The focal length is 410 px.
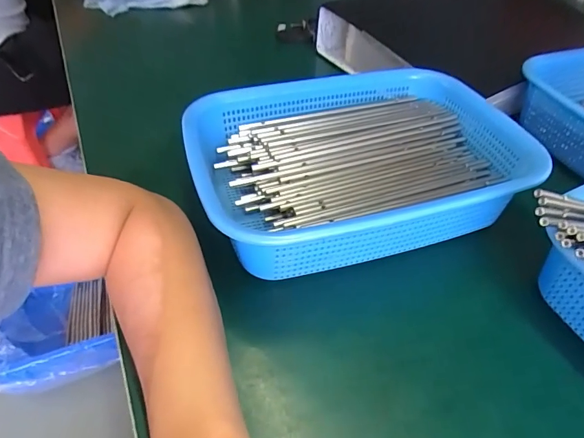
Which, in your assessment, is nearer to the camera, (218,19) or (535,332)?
(535,332)

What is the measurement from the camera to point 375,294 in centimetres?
32.4

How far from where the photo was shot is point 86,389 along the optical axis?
97.1cm

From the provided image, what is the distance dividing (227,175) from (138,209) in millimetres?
122

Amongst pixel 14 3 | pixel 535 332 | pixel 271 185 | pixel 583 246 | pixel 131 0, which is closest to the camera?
pixel 583 246

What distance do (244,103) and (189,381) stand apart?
0.268 m

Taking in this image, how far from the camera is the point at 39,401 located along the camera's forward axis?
0.940 meters

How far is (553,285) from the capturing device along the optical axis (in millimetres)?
303

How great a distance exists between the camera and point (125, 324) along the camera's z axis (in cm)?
26.1

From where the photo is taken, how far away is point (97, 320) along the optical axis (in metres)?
1.068

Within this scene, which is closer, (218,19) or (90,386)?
(218,19)

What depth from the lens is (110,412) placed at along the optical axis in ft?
3.185

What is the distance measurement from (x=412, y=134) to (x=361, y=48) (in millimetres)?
230

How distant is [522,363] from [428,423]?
8.8 cm

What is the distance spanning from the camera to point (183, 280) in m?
0.270

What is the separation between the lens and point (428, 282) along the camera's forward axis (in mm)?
341

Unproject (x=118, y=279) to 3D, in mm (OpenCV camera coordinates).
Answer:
(-112, 39, 271)

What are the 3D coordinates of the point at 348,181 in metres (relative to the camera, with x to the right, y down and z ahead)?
(0.053, -0.035, 0.386)

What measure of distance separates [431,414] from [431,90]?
324 mm

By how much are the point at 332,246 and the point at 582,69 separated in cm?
42.1

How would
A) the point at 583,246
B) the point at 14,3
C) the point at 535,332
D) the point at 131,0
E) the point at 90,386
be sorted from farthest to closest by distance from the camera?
1. the point at 90,386
2. the point at 14,3
3. the point at 131,0
4. the point at 535,332
5. the point at 583,246

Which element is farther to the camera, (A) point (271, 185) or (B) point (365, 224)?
(A) point (271, 185)

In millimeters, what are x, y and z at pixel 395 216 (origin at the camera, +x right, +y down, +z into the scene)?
(72, -2, 286)
